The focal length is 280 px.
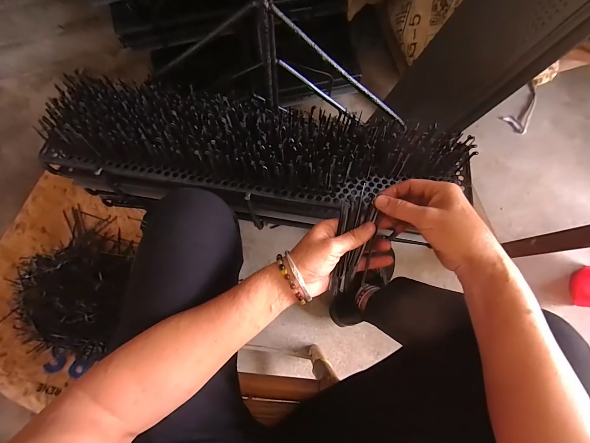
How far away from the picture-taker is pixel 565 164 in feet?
2.907

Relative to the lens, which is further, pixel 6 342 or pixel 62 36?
pixel 62 36

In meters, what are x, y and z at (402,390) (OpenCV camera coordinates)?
(0.150, 0.235, 0.390)

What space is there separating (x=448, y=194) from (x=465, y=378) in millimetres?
235

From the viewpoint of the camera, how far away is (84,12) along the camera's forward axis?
830 mm

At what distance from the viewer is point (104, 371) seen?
25.6 cm

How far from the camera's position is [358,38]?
3.157 ft

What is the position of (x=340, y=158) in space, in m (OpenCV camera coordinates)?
(0.059, -0.082, 0.363)

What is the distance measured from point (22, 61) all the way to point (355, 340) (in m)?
1.303

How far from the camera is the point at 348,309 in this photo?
0.689m

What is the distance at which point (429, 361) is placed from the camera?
0.386 metres

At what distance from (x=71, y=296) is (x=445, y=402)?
0.791 m

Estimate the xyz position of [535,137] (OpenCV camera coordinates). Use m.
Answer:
(0.764, -0.267, 0.892)

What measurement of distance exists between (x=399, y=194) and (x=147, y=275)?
0.312 metres

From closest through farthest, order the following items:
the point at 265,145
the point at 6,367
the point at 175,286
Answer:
the point at 175,286 → the point at 265,145 → the point at 6,367

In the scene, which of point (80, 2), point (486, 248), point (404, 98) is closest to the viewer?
point (486, 248)

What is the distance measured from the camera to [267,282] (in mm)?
301

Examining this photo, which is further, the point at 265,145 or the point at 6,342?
the point at 6,342

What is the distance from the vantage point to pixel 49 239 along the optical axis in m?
0.788

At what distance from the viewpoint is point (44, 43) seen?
2.869 feet

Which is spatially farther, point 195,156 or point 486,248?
point 195,156

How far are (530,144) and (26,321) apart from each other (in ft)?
4.901

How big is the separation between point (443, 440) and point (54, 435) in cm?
38.9
